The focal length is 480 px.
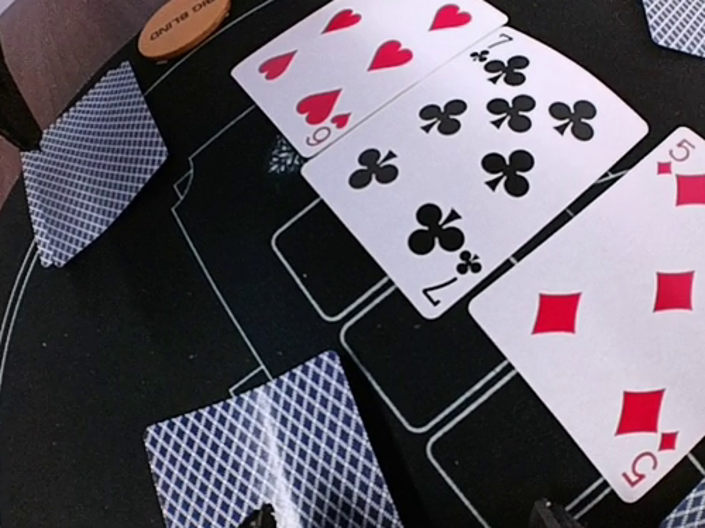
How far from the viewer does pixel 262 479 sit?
107 millimetres

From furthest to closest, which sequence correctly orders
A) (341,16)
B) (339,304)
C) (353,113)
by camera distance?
(341,16), (353,113), (339,304)

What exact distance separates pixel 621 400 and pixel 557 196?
0.054 metres

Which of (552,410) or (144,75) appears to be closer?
(552,410)

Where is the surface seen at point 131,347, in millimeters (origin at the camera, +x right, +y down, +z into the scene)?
(-69, 25, 136)

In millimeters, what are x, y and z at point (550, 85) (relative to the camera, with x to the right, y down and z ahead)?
(57, -53, 126)

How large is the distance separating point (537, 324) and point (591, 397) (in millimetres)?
21

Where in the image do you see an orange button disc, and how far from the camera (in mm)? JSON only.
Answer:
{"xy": [184, 21], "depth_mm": 190}

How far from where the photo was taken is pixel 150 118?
0.166m

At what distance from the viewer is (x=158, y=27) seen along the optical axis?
19.5 centimetres

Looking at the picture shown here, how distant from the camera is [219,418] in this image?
4.61 inches

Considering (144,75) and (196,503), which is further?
(144,75)

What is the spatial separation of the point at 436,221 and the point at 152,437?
3.75 inches

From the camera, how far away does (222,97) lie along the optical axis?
0.166 m

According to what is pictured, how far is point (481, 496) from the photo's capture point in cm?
9.5

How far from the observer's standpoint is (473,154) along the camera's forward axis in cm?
12.5

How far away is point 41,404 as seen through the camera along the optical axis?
0.460ft

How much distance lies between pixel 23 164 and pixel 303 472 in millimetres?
193
